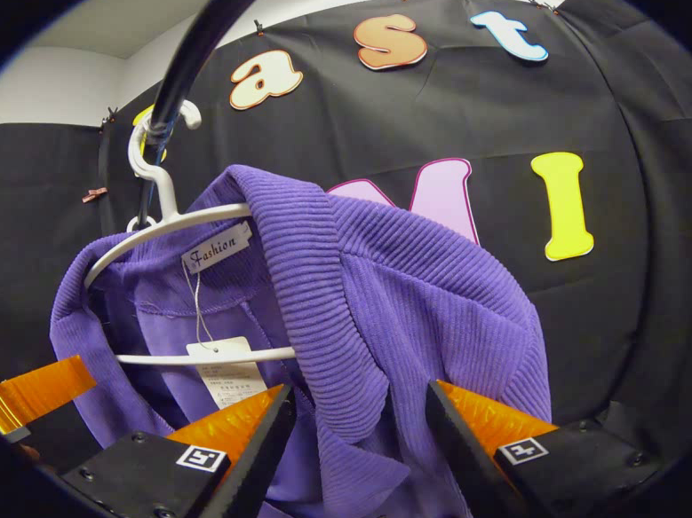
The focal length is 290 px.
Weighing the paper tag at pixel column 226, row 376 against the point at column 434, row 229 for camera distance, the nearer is the point at column 434, row 229.
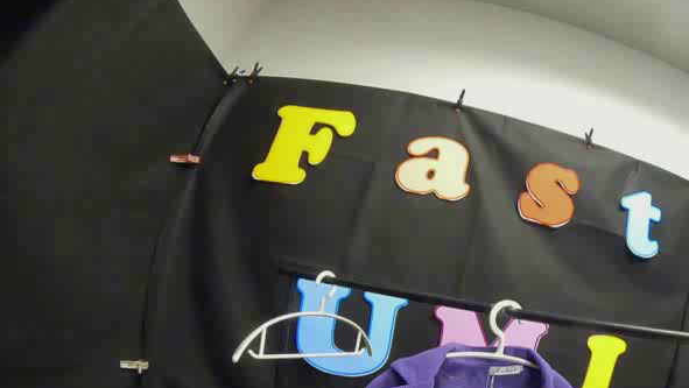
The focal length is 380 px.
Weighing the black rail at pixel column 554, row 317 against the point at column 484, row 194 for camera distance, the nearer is the black rail at pixel column 554, row 317.
